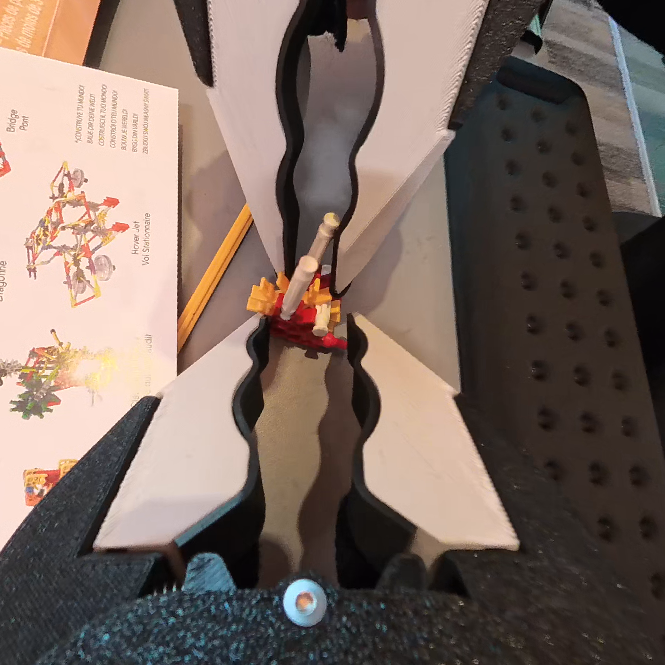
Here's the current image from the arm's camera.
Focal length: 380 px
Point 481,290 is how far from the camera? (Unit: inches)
I'd estimate 7.4 inches.
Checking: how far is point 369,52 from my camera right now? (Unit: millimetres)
233 millimetres.
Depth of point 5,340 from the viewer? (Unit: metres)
Depth: 0.113 metres.
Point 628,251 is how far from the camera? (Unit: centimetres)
Depth: 28.0 centimetres.
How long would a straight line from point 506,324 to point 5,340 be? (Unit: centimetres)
Somewhere around 19.2 centimetres.
